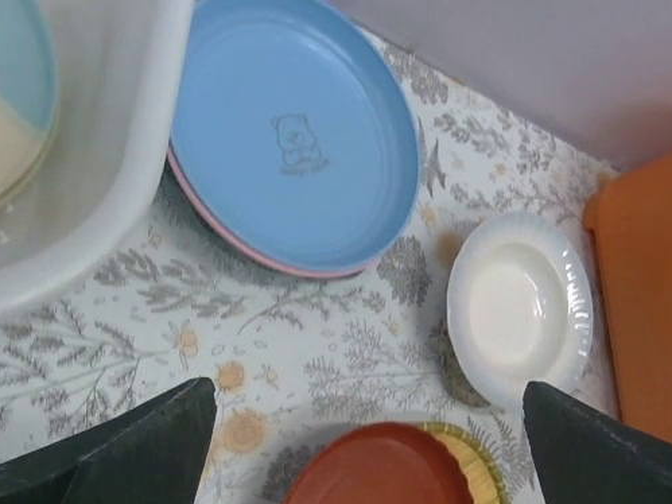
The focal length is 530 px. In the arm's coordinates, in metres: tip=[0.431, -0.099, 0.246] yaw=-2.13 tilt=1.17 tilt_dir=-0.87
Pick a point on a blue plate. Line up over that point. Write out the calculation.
Blue plate: pixel (295, 147)
Where the gripper would land: (158, 412)
Error right in the picture: about 0.069 m
Error up in the picture: about 0.187 m
Picture right, in the arm's axes = (cos(yaw), sin(yaw)) = (cos(-2.13), sin(-2.13)) = (-0.531, -0.848)
Picture up, in the arm's axes = (-sin(yaw), cos(yaw)) = (0.848, -0.531)
Move = error right * picture right + error up * picture up = 0.069 * (-0.531, -0.848) + 0.187 * (0.848, -0.531) = (0.122, -0.158) m
Goal = tip + move = (0.431, -0.099) + (0.122, -0.158) = (0.553, -0.257) m
Distance to move = sqrt(0.122^2 + (-0.158)^2) = 0.200 m
Already lined up (within 0.02 m)? 0.200 >= 0.02, so no
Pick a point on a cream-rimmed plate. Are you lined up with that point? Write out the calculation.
Cream-rimmed plate: pixel (520, 303)
Where the gripper would land: (158, 412)
Error right in the picture: about 0.315 m
Error up in the picture: about 0.110 m
Picture right, in the arm's axes = (cos(yaw), sin(yaw)) = (cos(-2.13), sin(-2.13)) = (-0.531, -0.848)
Picture up, in the arm's axes = (-sin(yaw), cos(yaw)) = (0.848, -0.531)
Move = error right * picture right + error up * picture up = 0.315 * (-0.531, -0.848) + 0.110 * (0.848, -0.531) = (-0.074, -0.326) m
Goal = tip + move = (0.431, -0.099) + (-0.074, -0.326) = (0.357, -0.425) m
Distance to move = sqrt((-0.074)^2 + (-0.326)^2) = 0.334 m
Lined up (within 0.02 m)? 0.334 >= 0.02, so no
